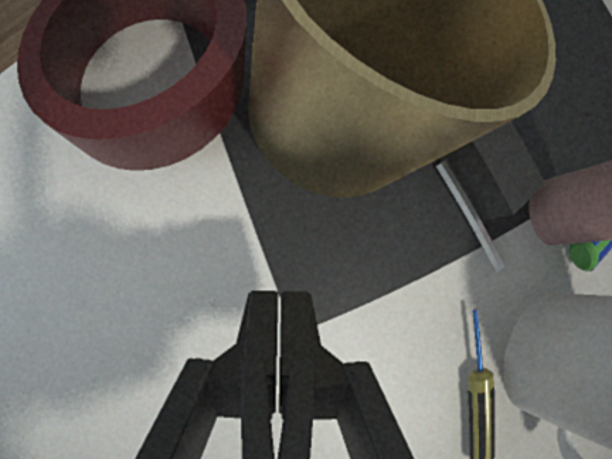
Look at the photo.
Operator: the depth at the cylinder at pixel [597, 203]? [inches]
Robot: 5.6 inches
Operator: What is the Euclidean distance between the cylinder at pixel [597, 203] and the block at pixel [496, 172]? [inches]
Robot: 2.3 inches
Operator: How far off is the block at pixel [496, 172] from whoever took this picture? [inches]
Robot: 6.4 inches
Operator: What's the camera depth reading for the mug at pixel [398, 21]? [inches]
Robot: 5.8 inches
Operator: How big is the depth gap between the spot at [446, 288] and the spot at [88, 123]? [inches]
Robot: 2.9 inches
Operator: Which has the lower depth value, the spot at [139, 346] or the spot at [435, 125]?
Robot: the spot at [435, 125]
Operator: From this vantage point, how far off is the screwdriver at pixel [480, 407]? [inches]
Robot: 6.5 inches
